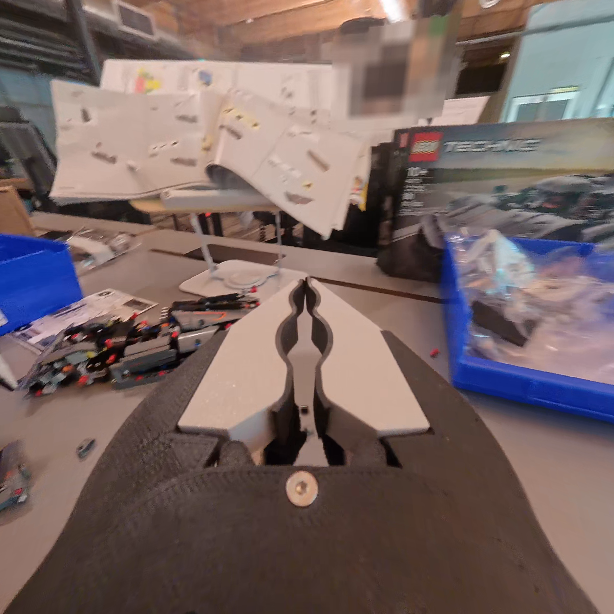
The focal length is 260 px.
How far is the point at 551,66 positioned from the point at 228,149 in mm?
7727

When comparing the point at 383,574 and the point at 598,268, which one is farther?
the point at 598,268

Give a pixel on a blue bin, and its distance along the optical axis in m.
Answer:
(27, 280), 0.404 m

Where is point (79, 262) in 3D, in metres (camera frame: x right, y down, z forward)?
(-0.508, -0.100, 0.582)

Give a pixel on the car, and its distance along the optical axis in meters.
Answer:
(126,345), 0.323 meters

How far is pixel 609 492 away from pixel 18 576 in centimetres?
42.9

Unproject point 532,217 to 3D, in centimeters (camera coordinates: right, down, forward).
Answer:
(35.5, -14.2, 42.1)

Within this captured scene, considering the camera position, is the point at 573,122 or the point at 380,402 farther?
the point at 573,122

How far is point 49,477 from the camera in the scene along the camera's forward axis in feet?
0.736

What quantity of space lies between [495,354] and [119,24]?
20.668ft

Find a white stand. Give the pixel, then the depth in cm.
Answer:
[228, 280], 53.4 cm

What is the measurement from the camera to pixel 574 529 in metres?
0.190

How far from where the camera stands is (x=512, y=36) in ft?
15.965

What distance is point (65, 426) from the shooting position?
26.5 cm

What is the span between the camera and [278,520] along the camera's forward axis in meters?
0.045

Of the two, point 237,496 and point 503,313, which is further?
point 503,313

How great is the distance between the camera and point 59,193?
395 millimetres

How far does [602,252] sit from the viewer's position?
1.212 feet

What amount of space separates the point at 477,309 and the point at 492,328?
2.8 cm

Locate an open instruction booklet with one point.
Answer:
(194, 144)

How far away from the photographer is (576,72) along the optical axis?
480.4 centimetres
